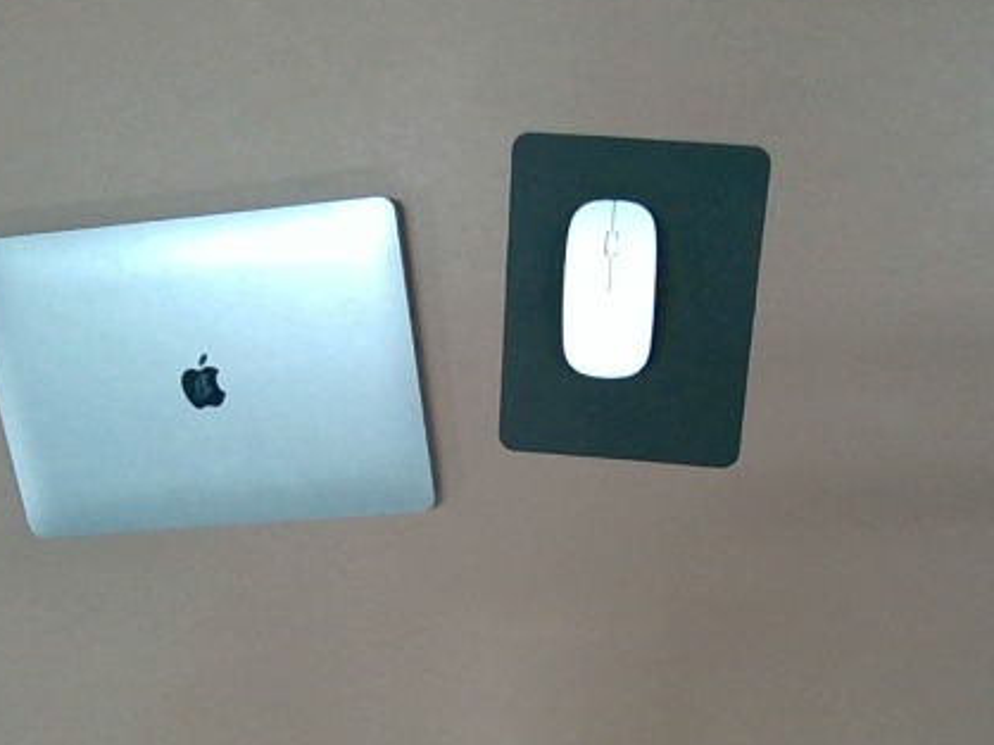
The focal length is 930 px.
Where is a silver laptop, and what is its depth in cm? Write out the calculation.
Location: (198, 370)
Edge pixels: (182, 221), (214, 524)
Size in the image = √((214 − 182)² + (524 − 221)²) = 305 px
True size ≈ 20.9 cm
Depth = focal length × true size ÷ size in the image = 930 × 20.9 ÷ 305 = 63.7 cm
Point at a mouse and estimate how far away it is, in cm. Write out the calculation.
Location: (609, 243)
Edge pixels: (606, 379), (613, 201)
Size in the image = √((613 − 606)² + (379 − 201)²) = 178 px
True size ≈ 11.3 cm
Depth = focal length × true size ÷ size in the image = 930 × 11.3 ÷ 178 = 59.0 cm
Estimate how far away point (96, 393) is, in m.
0.638
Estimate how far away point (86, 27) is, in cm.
58.5
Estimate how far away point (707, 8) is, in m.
0.562
